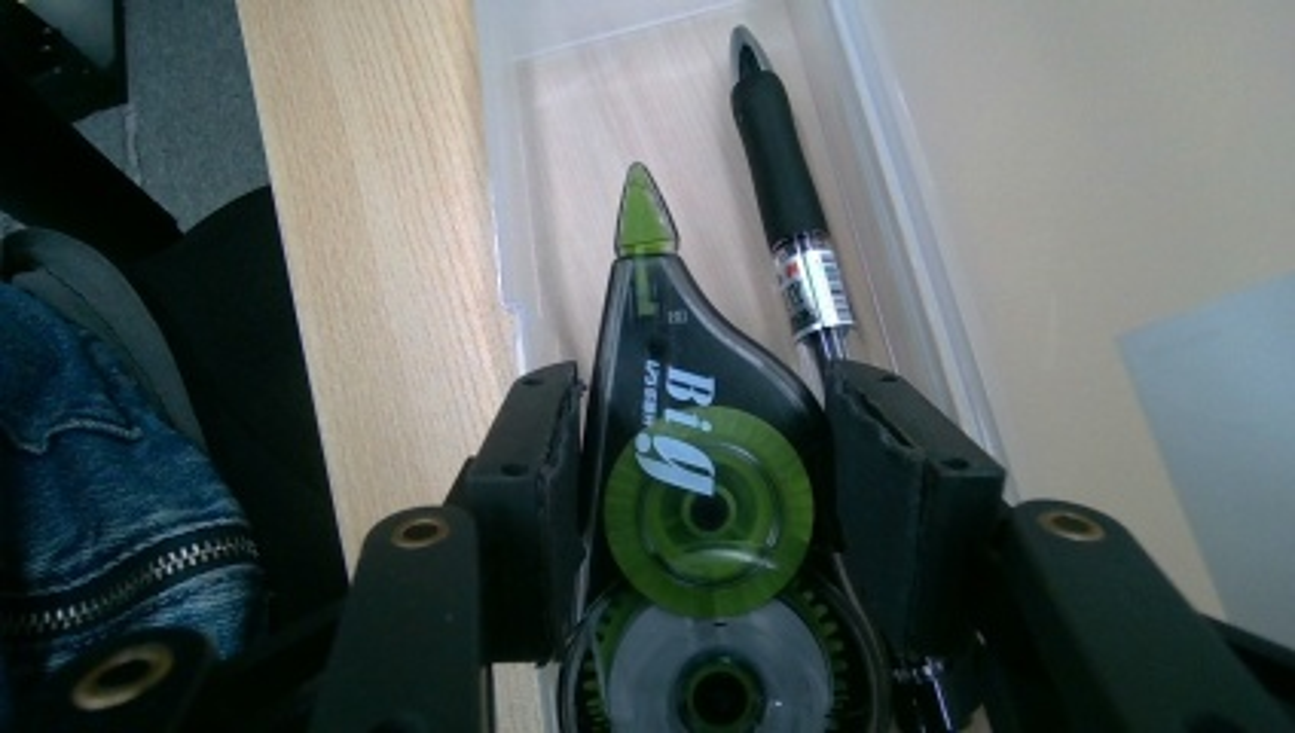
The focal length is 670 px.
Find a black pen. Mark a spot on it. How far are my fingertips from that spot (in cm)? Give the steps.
Where the fingertips would meet: at (698, 404), depth ~ 11.2 cm
Black pen: at (810, 282), depth ~ 12.5 cm
Forward = object depth - fingertip depth = 12.5 - 11.2 = 1.3 cm
Right of the fingertips ~ 2.2 cm
Down from the fingertips ~ -2.2 cm
Distance = sqrt(forward**2 + right**2 + down**2) = sqrt(1.3**2 + 2.2**2 + (-2.2)**2) = 3.4 cm
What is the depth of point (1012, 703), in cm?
6.3
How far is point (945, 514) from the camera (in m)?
0.068
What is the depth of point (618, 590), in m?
0.089
